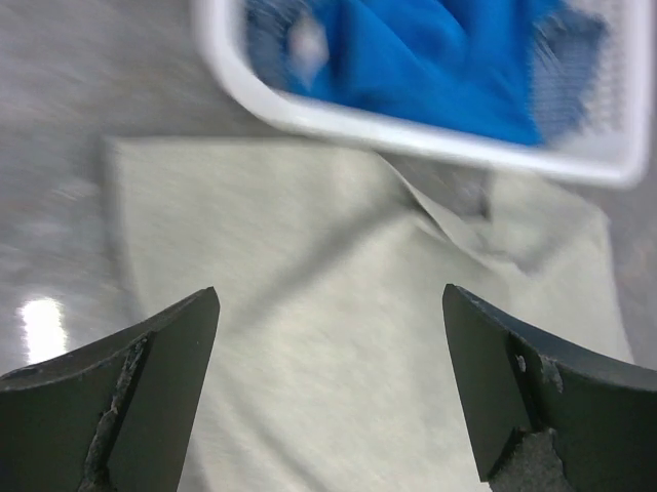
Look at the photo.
Question: How far does the spot at <176, 44> lie from the point of view of this shot, in inches? Tell me briefly.
Answer: About 10.2 inches.

Question: How far does the spot at <388, 90> lie from the point of view of this shot, in inches? Tell me briefly.
Answer: About 8.6 inches.

Question: How far does the spot at <263, 290> lie from the point of view of this shot, in inches? Tell me briefly.
Answer: About 11.2 inches.

Question: How far does the spot at <457, 324> lie from the point of view of this shot, in inches? Tell me briefly.
Answer: About 5.2 inches.

Question: How far does the spot at <534, 33> lie from the point of view of this shot, in inches? Tell me briefly.
Answer: About 13.0 inches.

